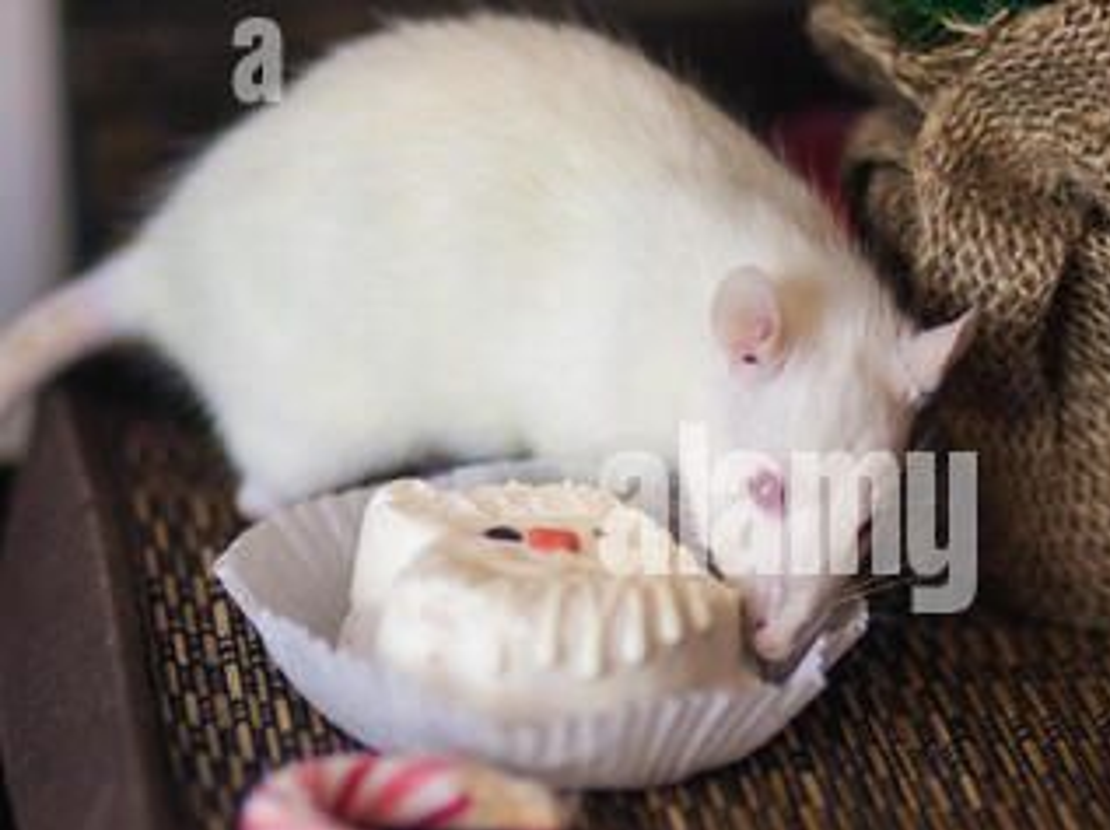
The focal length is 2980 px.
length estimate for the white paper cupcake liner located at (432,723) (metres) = 0.077
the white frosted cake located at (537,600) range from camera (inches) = 15.7
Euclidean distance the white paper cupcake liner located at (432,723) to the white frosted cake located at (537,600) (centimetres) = 2.2
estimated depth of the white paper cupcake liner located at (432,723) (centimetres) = 39.9
